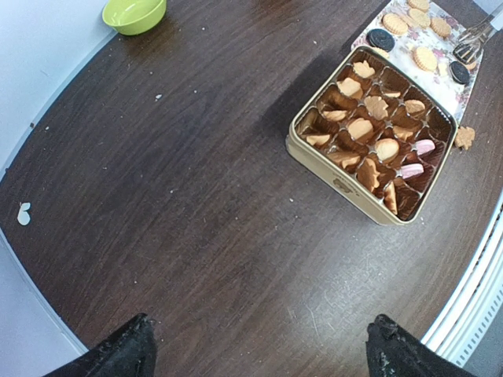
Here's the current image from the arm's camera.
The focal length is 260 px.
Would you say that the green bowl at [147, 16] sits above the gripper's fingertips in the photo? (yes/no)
Yes
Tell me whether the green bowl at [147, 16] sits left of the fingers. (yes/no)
Yes
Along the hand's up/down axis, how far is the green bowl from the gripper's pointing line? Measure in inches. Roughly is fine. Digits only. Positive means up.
8
